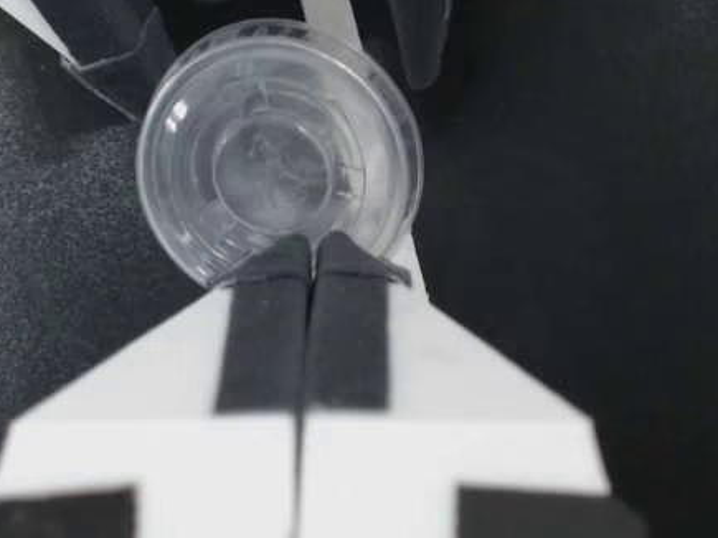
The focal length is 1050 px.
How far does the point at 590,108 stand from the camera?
0.194m

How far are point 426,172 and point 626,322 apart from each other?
0.045m

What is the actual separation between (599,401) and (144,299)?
0.088 m

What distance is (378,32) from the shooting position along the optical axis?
204 millimetres

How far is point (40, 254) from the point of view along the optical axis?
0.693 ft

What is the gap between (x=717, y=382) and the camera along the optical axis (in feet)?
0.602

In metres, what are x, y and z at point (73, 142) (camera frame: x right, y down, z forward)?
(-0.059, -0.026, 0.214)

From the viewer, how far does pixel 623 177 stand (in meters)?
0.192

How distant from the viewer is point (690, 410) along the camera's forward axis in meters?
0.184

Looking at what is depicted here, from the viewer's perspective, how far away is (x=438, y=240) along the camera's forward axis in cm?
19.6

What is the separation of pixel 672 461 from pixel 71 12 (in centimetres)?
12.4

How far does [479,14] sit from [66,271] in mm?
96

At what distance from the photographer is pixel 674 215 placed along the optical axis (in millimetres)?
189

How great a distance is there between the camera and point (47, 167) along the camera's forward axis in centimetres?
21.4

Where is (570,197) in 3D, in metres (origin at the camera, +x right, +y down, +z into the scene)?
(0.038, -0.013, 0.193)

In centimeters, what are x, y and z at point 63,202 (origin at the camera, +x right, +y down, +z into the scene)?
(-6.0, -1.4, 21.2)

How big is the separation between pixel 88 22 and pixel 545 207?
8.7cm

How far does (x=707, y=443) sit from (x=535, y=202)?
0.051 meters
